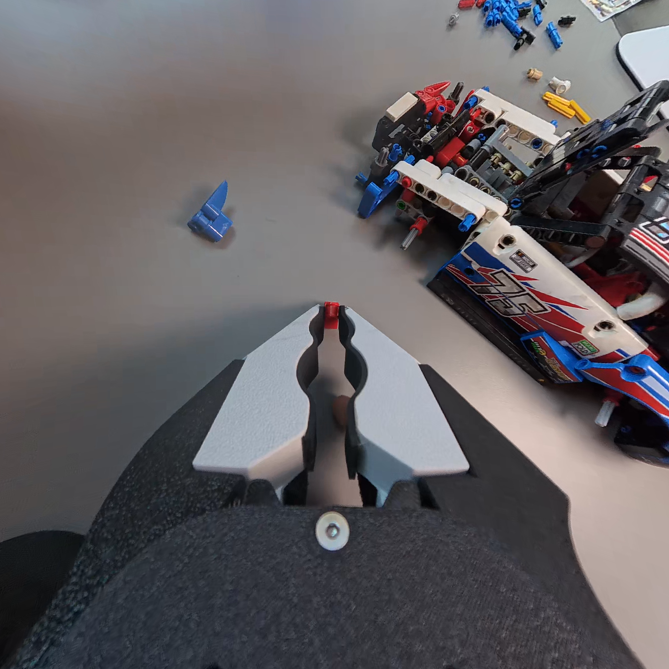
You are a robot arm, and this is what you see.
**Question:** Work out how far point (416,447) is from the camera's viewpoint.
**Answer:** The depth is 6.8 cm.

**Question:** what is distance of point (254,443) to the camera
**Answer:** 6.9 cm.

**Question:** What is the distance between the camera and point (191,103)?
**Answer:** The depth is 17.7 cm.

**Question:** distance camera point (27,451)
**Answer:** 12.3 cm.

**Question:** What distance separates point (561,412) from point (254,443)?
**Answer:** Somewhere around 19.3 cm.

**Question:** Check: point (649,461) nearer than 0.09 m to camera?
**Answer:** No.

